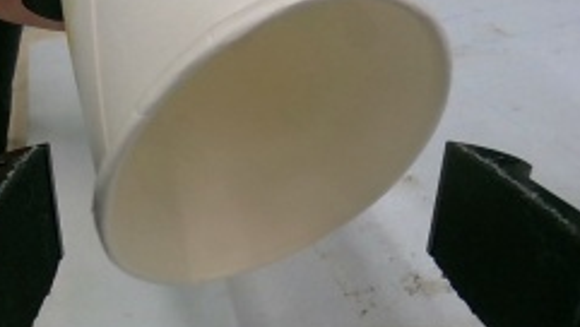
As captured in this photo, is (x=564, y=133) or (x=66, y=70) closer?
(x=564, y=133)

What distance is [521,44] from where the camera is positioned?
442mm

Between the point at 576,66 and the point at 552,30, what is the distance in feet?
0.210

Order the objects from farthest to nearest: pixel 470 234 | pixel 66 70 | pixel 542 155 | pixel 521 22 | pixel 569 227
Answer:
pixel 521 22 → pixel 66 70 → pixel 542 155 → pixel 470 234 → pixel 569 227

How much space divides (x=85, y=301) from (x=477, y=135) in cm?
24.8

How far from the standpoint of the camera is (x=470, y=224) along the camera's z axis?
103mm

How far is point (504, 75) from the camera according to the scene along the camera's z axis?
402mm

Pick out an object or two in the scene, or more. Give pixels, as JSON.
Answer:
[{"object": "cup", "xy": [261, 73]}]

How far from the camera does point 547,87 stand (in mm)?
386

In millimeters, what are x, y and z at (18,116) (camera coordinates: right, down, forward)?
(-201, -36, 365)

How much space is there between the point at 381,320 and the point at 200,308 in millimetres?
78

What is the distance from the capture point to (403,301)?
0.234 m

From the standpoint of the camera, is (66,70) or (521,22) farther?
(521,22)

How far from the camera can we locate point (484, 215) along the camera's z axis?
0.323 feet

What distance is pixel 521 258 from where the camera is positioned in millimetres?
88

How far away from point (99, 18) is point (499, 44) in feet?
1.329

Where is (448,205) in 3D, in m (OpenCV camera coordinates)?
(0.031, 0.009, 0.111)

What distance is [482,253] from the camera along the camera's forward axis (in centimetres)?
9.9
